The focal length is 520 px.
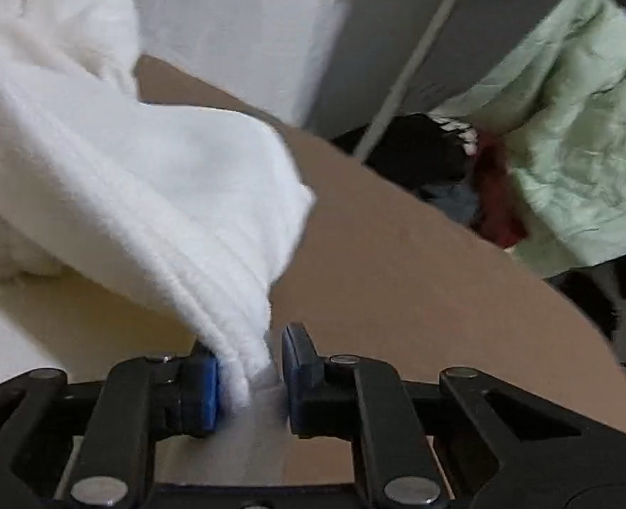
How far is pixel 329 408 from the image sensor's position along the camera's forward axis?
9.8 centimetres

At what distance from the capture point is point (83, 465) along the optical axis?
0.203 feet

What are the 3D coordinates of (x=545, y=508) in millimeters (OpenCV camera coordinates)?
(29, 31, 55)

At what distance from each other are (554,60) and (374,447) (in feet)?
2.941

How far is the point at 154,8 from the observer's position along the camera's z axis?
634mm

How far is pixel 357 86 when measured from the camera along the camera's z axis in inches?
33.47

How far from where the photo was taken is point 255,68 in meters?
0.682

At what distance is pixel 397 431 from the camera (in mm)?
75

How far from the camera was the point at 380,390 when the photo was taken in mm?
90

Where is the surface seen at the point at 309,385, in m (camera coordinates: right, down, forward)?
(0.000, 0.025, 0.102)

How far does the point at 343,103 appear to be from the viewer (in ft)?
2.833

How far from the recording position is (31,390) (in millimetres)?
81

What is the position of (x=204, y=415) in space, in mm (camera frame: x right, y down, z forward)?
(-20, 31, 97)
